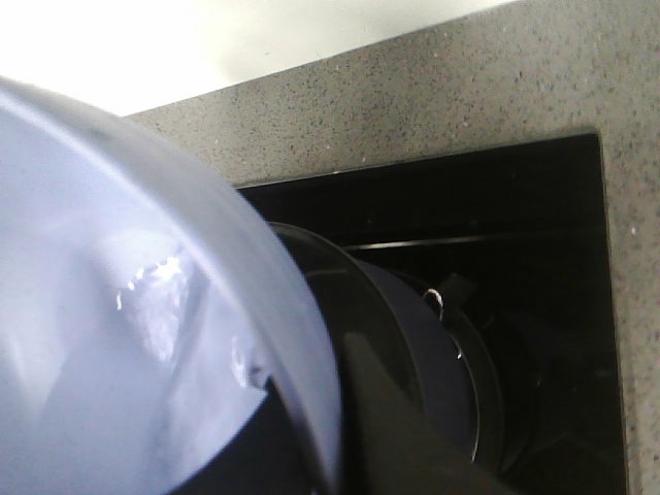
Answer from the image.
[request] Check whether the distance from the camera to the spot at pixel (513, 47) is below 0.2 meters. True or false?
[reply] False.
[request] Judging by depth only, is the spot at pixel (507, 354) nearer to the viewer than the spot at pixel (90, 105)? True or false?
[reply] False.
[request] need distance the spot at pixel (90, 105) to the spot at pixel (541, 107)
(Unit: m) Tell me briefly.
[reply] It's about 0.307 meters.
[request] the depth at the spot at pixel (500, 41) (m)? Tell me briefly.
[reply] Roughly 0.357 meters from the viewpoint.
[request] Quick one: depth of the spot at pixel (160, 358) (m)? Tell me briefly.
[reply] It's roughly 0.160 meters from the lens.
